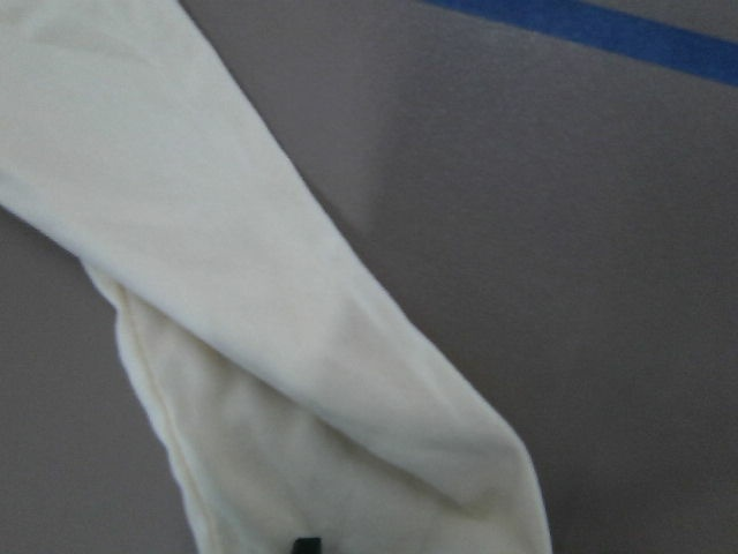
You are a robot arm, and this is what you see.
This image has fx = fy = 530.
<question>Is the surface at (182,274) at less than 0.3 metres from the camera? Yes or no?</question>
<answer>yes</answer>
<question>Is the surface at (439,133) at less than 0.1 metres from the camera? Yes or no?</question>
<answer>no</answer>
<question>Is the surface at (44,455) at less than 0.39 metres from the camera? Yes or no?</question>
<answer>yes</answer>
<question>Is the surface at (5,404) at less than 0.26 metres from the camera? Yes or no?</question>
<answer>yes</answer>
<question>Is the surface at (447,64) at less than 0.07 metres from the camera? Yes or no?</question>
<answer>no</answer>
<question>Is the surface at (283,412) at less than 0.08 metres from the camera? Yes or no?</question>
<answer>no</answer>
